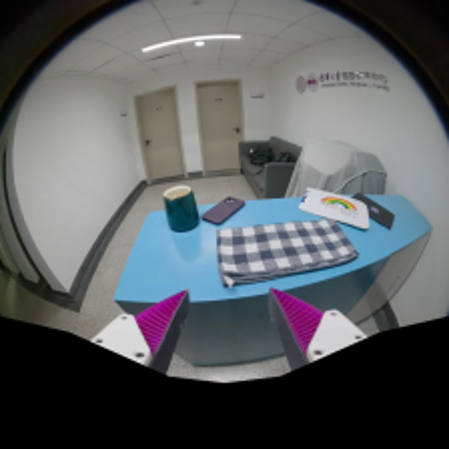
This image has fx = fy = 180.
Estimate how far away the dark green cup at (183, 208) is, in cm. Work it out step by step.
Actual span ≈ 8.4 cm
Edges: (167, 211), (195, 206)
Span in the image = √((195 - 167)² + (211 - 206)²) = 28 px
Depth = focal length · actual span / span in the image = 180 · 8.4 / 28 = 54.0 cm
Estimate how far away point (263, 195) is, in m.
2.02
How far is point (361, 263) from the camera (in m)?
0.36
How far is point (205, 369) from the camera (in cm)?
81.0
